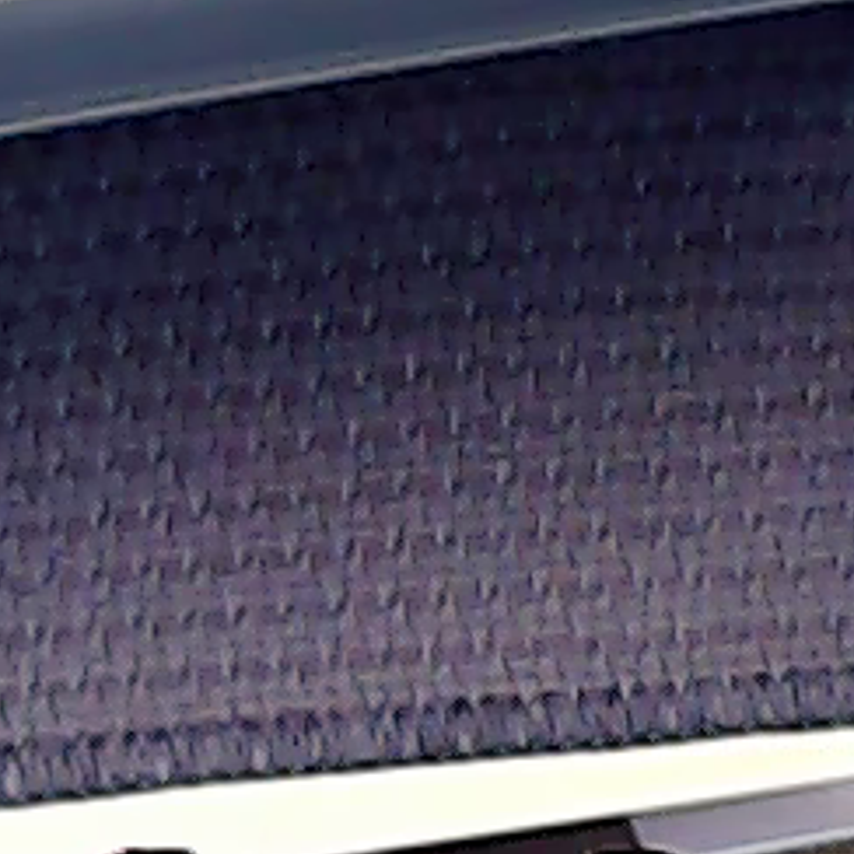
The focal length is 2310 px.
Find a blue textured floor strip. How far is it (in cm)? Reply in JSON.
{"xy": [820, 369], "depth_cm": 28.6}
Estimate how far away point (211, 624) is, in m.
0.290
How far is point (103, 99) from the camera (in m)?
0.275
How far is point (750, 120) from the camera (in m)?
0.282
